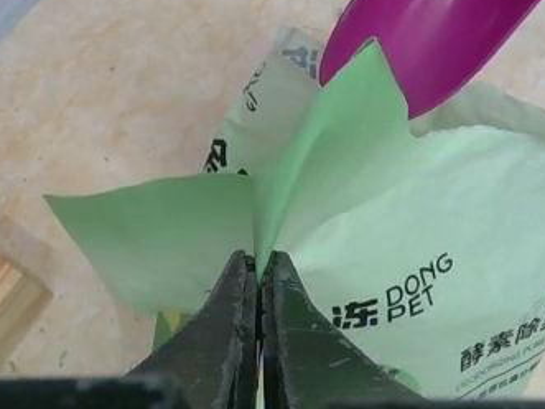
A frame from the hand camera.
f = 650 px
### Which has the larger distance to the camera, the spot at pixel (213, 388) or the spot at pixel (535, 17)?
spot at pixel (535, 17)

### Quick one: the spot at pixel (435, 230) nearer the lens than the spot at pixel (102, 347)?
yes

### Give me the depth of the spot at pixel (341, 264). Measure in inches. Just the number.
7.7

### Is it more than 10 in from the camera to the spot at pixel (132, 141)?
yes

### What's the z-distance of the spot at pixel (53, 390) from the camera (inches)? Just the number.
1.4

